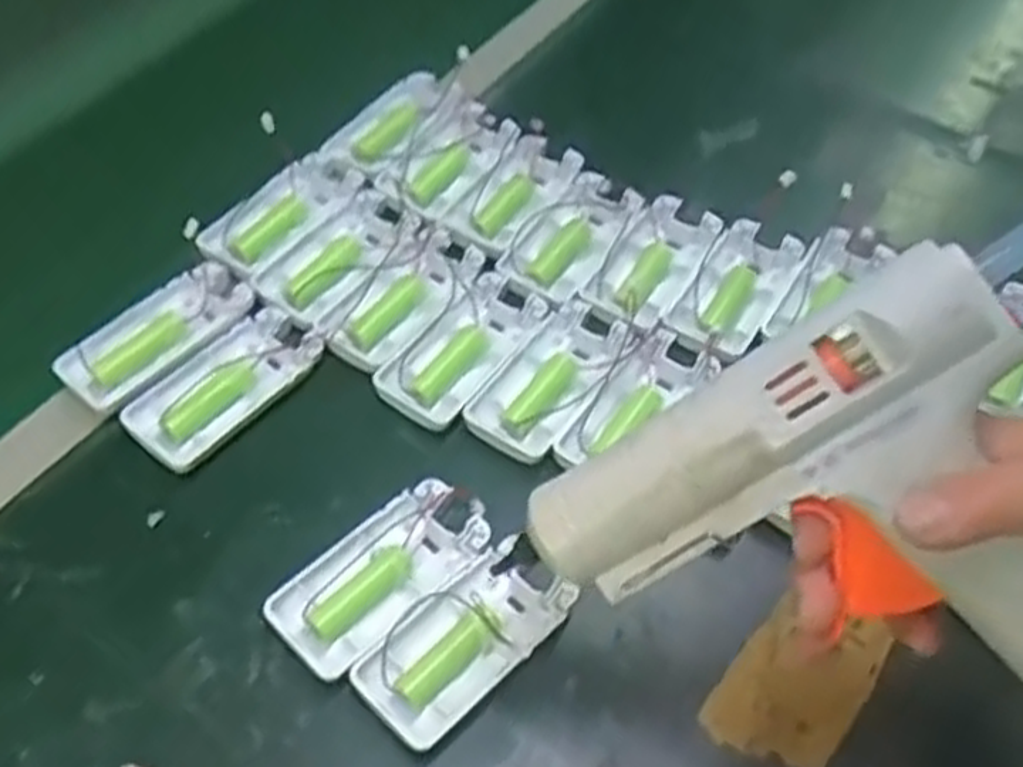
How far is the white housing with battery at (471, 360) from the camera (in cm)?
52.1
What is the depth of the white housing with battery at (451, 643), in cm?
42.0
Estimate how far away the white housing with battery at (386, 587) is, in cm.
44.2
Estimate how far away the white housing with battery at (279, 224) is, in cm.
58.4
